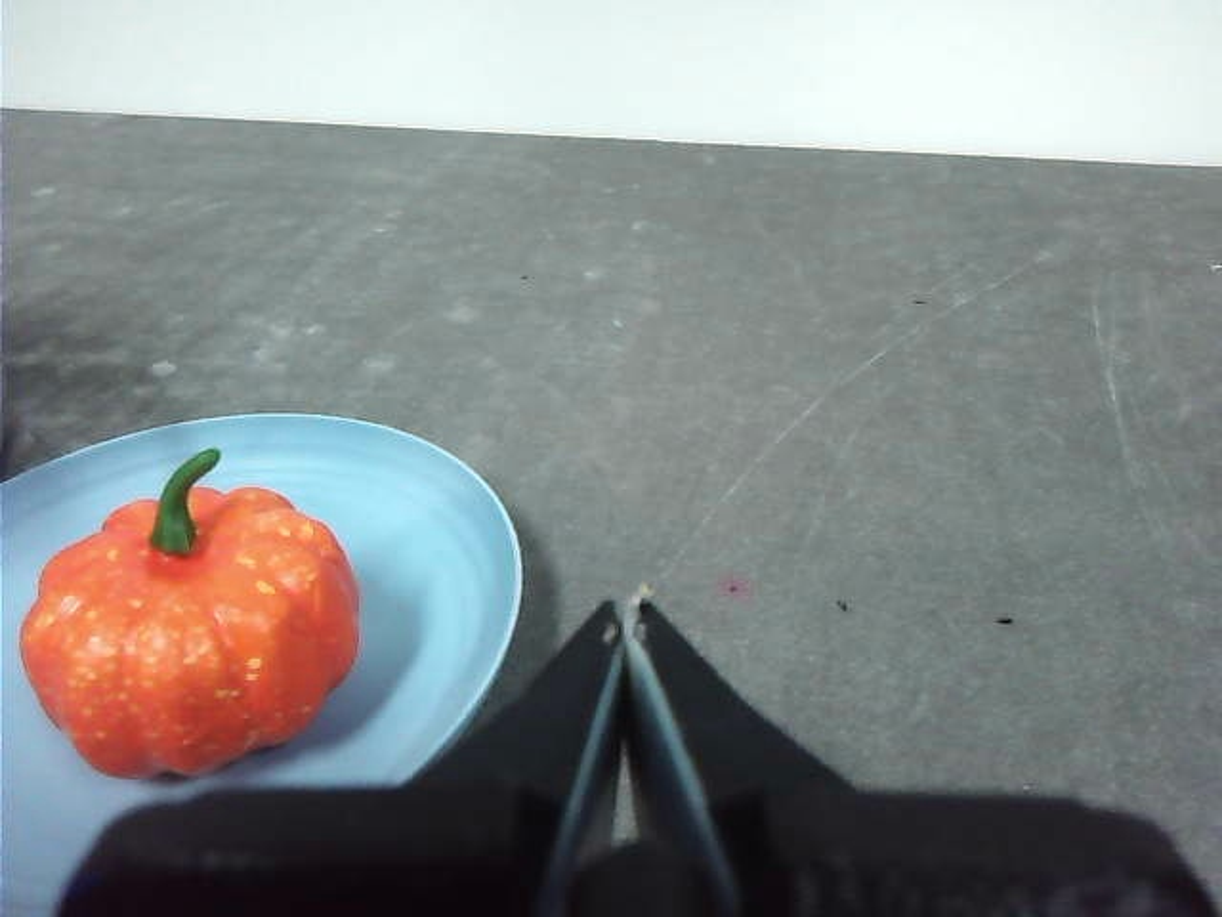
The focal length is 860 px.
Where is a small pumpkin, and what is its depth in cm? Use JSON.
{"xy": [188, 635], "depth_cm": 21.0}
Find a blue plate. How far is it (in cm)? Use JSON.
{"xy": [422, 526], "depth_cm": 31.5}
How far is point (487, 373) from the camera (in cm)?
41.7
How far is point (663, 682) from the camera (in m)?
0.100
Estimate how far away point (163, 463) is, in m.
0.327
